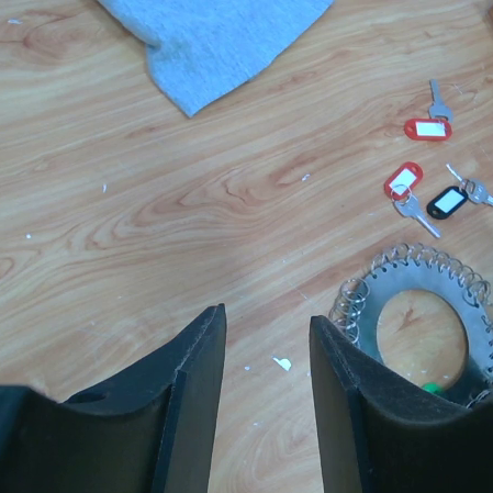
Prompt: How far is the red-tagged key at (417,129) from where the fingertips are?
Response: 33.9 centimetres

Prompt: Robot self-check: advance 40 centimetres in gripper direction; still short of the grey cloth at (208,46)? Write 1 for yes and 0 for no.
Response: 0

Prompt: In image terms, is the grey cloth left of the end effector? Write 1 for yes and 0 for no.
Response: 1

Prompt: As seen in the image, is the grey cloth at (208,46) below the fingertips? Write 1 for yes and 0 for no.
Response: 0

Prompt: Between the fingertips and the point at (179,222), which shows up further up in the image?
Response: the point at (179,222)

